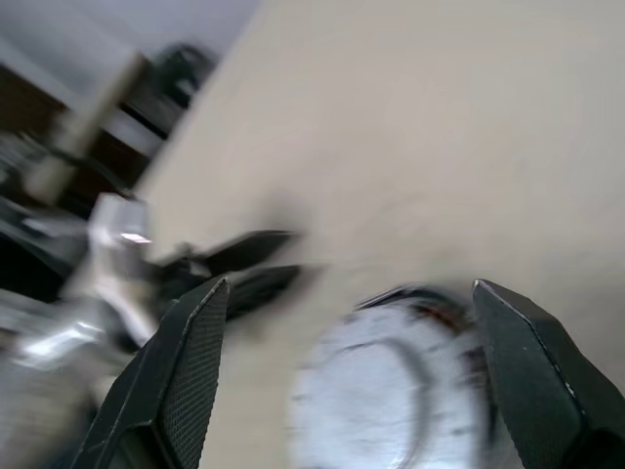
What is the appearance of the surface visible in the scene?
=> The surface is a plain, smooth, beige one resembling a tabletop.
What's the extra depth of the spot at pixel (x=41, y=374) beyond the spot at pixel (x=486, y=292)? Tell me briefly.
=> About 164 millimetres further away.
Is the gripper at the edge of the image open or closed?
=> The gripper is open, with its two fingers spread apart.
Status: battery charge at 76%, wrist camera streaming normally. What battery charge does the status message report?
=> The reported battery charge is 76%.
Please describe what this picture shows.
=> The picture shows two dark gripper fingers on either side of a round, pale metallic object on a beige surface, with a blurred silver and black mechanical device at the left.
